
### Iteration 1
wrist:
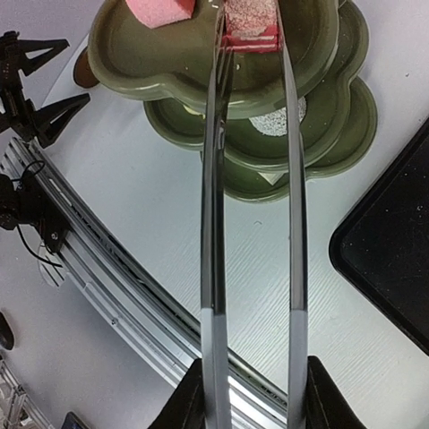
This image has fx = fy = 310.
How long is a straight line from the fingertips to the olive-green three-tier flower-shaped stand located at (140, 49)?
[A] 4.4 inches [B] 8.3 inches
B


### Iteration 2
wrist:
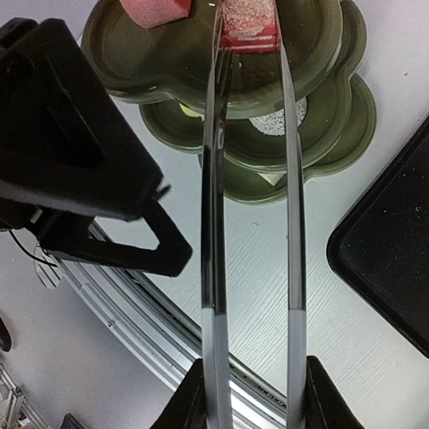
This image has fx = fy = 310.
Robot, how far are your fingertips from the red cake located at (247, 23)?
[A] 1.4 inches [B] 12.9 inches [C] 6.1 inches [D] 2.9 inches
C

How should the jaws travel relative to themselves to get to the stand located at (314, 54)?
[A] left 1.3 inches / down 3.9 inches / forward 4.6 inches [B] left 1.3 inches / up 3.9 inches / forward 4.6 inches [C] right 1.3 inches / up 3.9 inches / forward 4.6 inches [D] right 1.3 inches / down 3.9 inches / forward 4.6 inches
C


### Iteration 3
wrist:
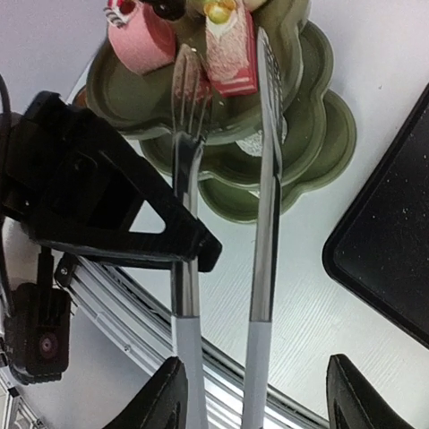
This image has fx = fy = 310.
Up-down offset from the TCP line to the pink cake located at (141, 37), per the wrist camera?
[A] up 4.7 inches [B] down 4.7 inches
A

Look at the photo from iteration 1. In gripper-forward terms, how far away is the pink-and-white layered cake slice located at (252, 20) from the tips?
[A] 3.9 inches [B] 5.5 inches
A


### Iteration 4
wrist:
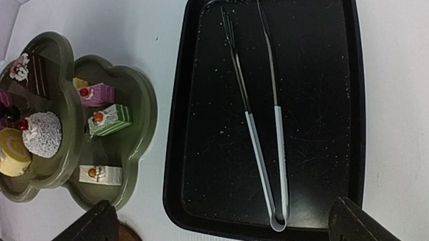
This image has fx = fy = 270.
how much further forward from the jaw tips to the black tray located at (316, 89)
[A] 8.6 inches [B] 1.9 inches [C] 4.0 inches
A

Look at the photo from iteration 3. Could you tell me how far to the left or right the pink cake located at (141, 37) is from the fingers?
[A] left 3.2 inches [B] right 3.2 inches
A

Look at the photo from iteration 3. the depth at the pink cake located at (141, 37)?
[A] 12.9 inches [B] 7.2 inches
B

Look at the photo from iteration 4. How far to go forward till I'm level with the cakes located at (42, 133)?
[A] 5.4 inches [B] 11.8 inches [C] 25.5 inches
A

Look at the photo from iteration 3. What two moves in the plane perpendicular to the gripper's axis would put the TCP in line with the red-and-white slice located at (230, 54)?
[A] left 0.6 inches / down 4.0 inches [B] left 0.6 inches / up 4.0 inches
B

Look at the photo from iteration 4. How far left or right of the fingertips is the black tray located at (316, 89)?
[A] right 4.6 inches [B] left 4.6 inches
A

